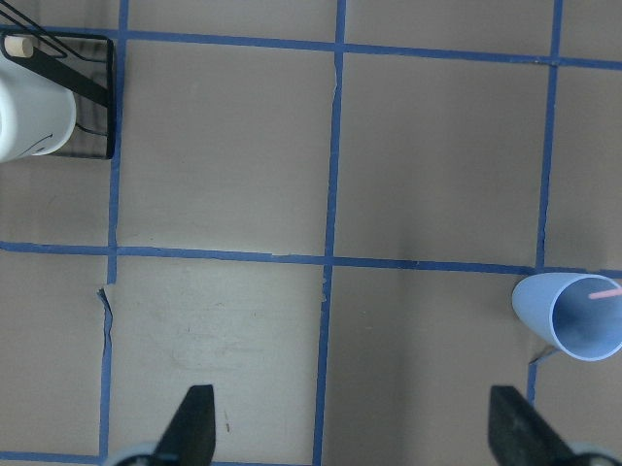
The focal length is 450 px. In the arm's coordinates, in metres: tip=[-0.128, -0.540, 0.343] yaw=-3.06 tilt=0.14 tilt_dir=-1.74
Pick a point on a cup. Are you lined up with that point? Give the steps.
Cup: pixel (551, 303)
Going straight down, the gripper lands at: (317, 293)
Error right in the image ~ 0.215 m
Error up in the image ~ -0.005 m
Image right, in the arm's axes = (cos(yaw), sin(yaw)) = (cos(-3.06), sin(-3.06)) = (-0.997, -0.082)
Image up, in the arm's axes = (-sin(yaw), cos(yaw)) = (0.082, -0.997)
Move = error right * image right + error up * image up = 0.215 * (-0.997, -0.082) + (-0.005) * (0.082, -0.997) = (-0.215, -0.013) m
Target = tip + move = (-0.128, -0.540) + (-0.215, -0.013) = (-0.343, -0.553) m
Length of the move = sqrt((-0.215)**2 + (-0.013)**2) = 0.215 m
Lined up (within 0.02 m)? 0.215 >= 0.02, so no
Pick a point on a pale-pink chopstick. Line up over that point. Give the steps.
Pale-pink chopstick: pixel (599, 296)
Going straight down, the gripper lands at: (317, 293)
Error right in the image ~ 0.281 m
Error up in the image ~ -0.004 m
Image right, in the arm's axes = (cos(yaw), sin(yaw)) = (cos(-3.06), sin(-3.06)) = (-0.997, -0.082)
Image up, in the arm's axes = (-sin(yaw), cos(yaw)) = (0.082, -0.997)
Move = error right * image right + error up * image up = 0.281 * (-0.997, -0.082) + (-0.004) * (0.082, -0.997) = (-0.280, -0.019) m
Target = tip + move = (-0.128, -0.540) + (-0.280, -0.019) = (-0.408, -0.559) m
Length of the move = sqrt((-0.280)**2 + (-0.019)**2) = 0.281 m
Lined up before the move (within 0.02 m)? 0.281 >= 0.02, so no
